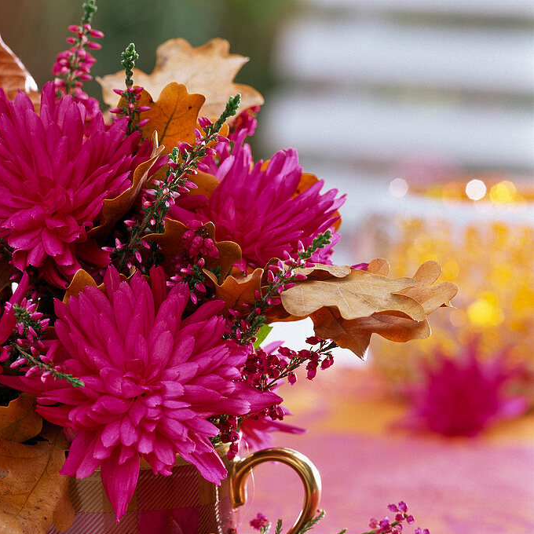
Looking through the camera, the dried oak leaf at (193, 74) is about 19.9 inches away.
